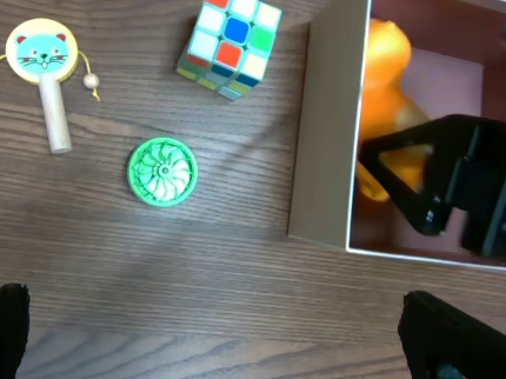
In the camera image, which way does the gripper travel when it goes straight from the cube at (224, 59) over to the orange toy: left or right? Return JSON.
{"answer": "right"}
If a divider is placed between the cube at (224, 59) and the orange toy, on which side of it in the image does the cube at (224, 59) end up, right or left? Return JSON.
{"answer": "left"}
